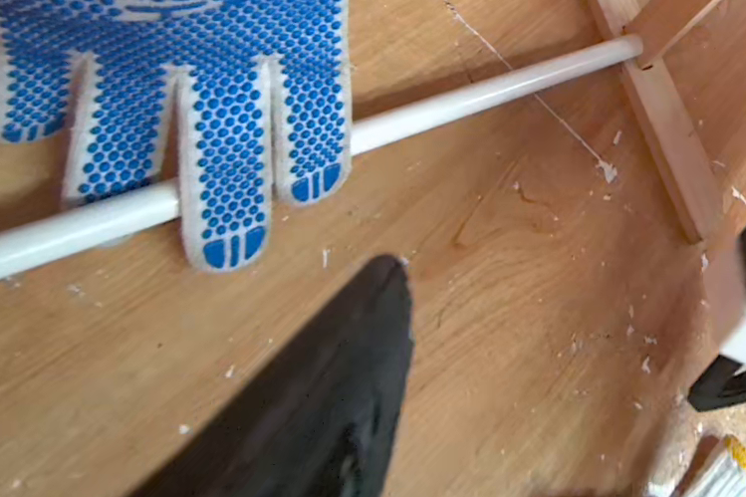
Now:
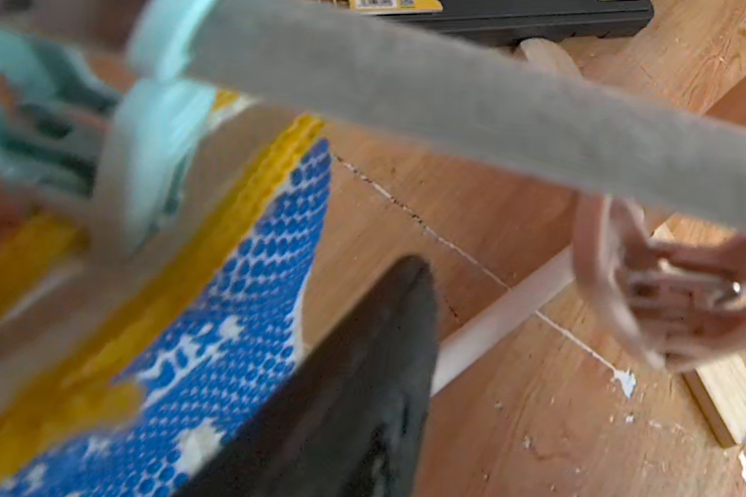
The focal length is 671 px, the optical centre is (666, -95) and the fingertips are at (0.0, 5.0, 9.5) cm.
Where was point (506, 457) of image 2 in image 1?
[498, 190]
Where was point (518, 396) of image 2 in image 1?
[514, 152]
